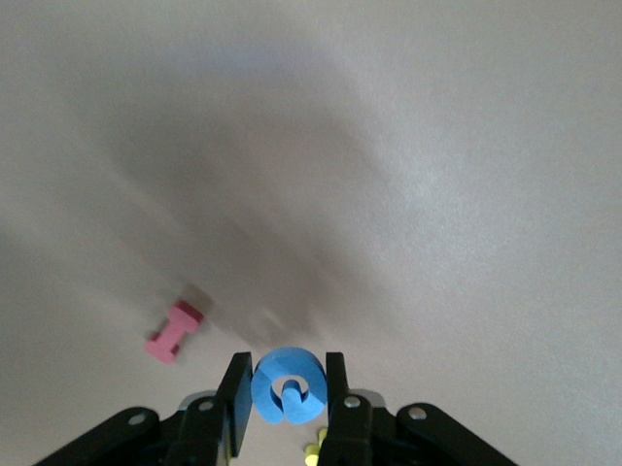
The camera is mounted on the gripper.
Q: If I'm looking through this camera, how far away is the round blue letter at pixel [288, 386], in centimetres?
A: 14.8 centimetres.
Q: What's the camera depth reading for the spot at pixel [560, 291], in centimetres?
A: 17.9 centimetres.
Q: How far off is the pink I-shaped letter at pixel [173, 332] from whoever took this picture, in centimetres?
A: 18.3 centimetres.
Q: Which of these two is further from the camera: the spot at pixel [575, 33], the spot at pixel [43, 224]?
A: The spot at pixel [43, 224].
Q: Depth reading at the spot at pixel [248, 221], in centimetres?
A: 17.6 centimetres.
